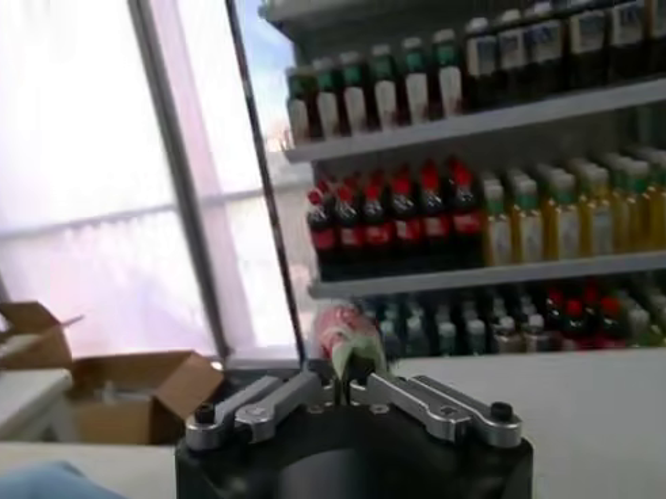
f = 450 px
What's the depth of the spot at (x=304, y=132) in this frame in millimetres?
It's about 1127 mm away.

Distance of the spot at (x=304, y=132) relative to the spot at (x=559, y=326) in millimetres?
Roughly 786 mm in a straight line.

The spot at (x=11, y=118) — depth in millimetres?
1962 mm or so.

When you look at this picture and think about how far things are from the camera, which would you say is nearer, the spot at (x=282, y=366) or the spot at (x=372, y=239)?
That's the spot at (x=372, y=239).

